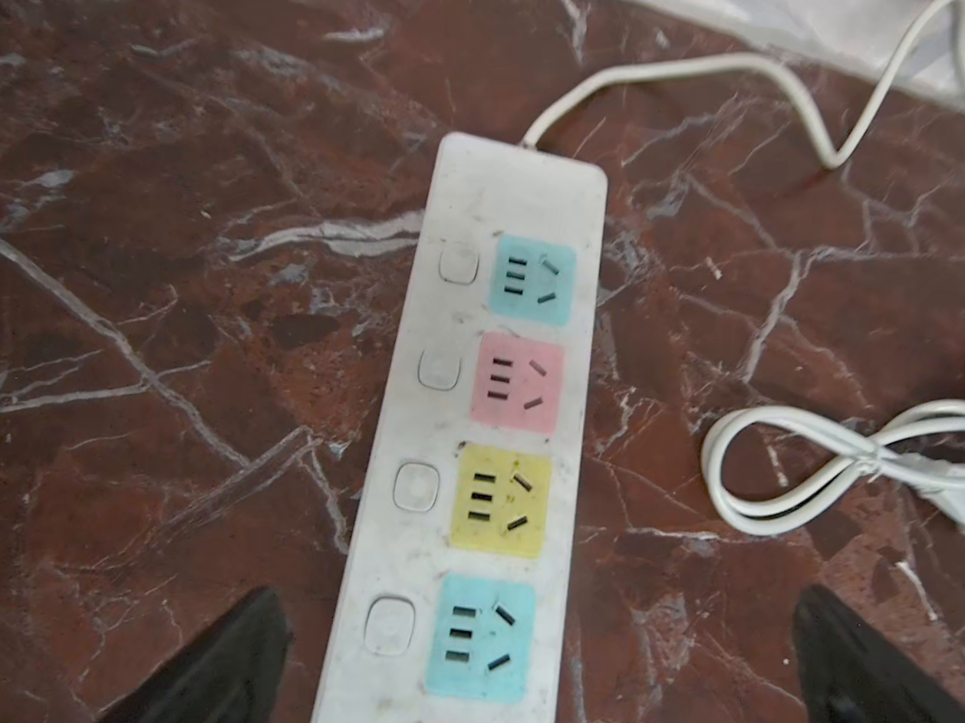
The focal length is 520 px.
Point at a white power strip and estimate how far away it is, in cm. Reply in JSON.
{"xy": [437, 692], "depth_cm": 17.0}
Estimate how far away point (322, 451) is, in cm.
21.4
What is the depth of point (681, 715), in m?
0.208
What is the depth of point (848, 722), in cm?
8.1
